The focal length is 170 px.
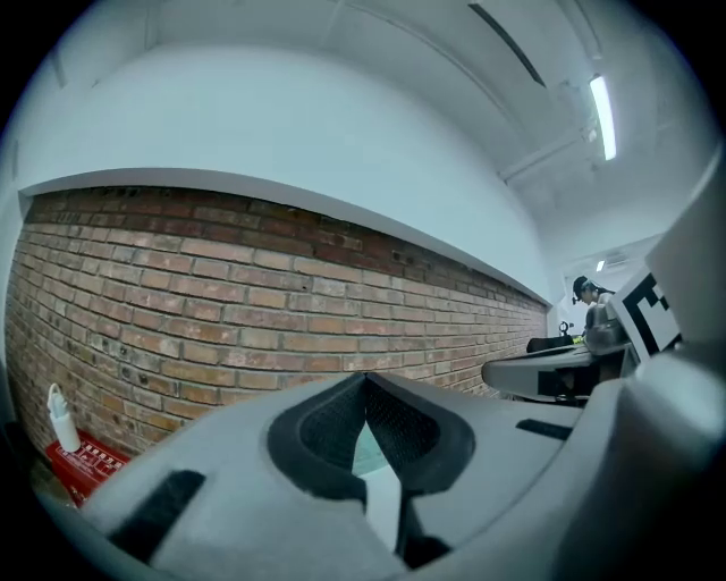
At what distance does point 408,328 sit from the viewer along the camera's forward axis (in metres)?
0.656

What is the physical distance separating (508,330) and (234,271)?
1.723m

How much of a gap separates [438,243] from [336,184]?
1.496 ft

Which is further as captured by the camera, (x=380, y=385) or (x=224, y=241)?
(x=224, y=241)

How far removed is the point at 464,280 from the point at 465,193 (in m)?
0.519

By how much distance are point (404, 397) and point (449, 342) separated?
2.668ft

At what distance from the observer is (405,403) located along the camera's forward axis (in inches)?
2.65

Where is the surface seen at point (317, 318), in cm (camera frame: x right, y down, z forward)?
(-14.1, 8.9, 50.8)

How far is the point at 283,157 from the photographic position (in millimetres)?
386

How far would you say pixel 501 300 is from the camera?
1112mm

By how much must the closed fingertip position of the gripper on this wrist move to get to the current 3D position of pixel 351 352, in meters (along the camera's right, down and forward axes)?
(-0.047, 0.151, 0.424)

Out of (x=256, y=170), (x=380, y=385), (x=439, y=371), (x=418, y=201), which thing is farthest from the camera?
(x=439, y=371)

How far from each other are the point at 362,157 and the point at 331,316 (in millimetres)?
560

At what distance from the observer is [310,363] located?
472 millimetres

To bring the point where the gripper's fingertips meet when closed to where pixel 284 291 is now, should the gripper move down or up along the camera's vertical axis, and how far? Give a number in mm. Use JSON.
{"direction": "up", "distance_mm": 48}

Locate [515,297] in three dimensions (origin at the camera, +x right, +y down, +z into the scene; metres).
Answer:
(1.422, 0.080, 1.283)

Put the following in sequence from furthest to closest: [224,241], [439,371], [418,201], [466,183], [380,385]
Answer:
[466,183]
[439,371]
[418,201]
[224,241]
[380,385]

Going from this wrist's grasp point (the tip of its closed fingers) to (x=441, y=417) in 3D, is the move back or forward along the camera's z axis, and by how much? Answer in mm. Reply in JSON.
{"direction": "back", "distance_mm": 58}

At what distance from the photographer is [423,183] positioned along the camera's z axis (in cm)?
64.9

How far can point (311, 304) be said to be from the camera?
0.510 m

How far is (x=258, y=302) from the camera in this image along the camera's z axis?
442 mm

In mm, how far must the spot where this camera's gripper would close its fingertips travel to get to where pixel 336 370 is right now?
450

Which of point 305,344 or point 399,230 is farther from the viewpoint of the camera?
point 399,230

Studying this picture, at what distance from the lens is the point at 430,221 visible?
24.18 inches

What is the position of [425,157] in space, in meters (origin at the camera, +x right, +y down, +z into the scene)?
(0.322, -0.678, 0.718)

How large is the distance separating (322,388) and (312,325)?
44.1cm

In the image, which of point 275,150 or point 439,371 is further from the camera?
point 439,371
